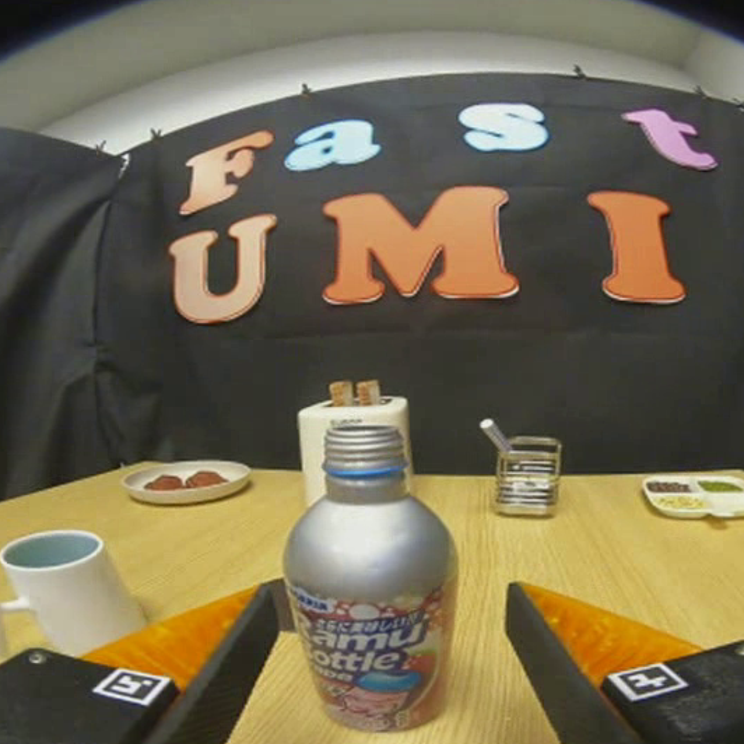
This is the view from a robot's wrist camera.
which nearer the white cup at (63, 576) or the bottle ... bottle
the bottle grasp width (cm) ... 6.8
